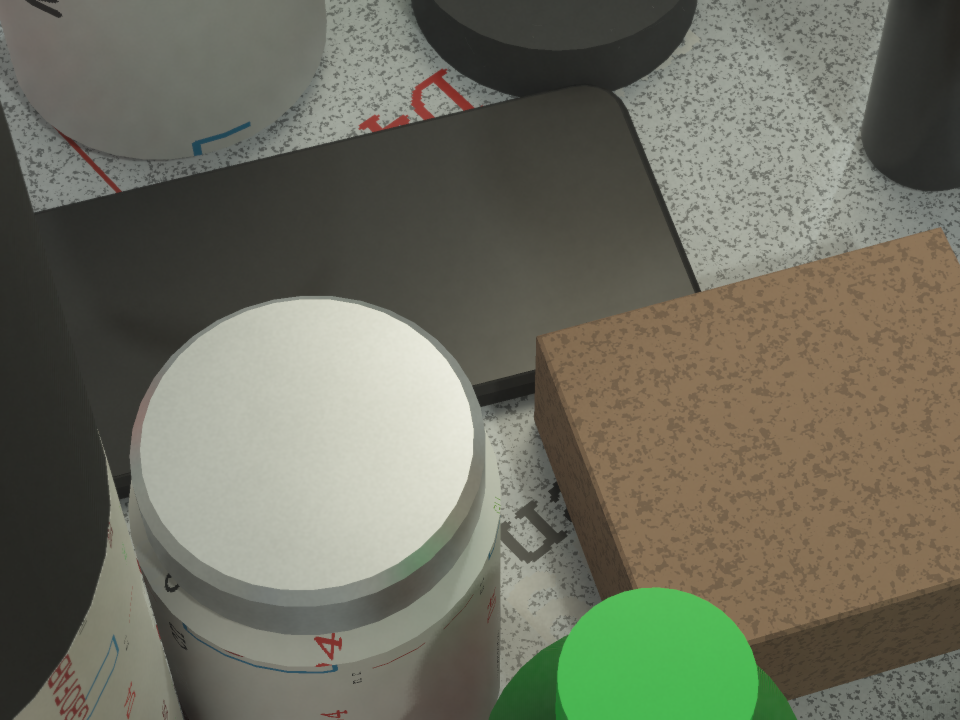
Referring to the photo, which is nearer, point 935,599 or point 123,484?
point 935,599

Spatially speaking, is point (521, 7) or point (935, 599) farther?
point (521, 7)

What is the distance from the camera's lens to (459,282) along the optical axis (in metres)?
0.525

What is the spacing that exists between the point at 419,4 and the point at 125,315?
10.8 cm

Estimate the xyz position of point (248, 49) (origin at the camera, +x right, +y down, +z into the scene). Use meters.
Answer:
(-0.051, -0.069, 0.524)

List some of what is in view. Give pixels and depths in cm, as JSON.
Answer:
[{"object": "jar", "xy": [319, 519], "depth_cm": 38.9}]

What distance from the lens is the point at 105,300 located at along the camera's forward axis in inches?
20.60

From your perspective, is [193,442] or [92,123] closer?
[193,442]

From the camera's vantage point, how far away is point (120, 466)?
19.74 inches

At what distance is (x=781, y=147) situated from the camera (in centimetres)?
55.4

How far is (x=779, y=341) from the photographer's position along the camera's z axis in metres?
0.484

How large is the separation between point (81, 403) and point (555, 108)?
259 millimetres

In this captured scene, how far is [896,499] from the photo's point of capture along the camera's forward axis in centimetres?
46.5

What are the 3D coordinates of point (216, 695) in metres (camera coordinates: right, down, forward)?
(-0.047, 0.060, 0.421)

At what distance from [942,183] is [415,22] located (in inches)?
5.21

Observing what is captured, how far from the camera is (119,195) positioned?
0.538 metres

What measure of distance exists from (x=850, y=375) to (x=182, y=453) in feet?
0.495

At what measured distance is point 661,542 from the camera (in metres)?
0.460
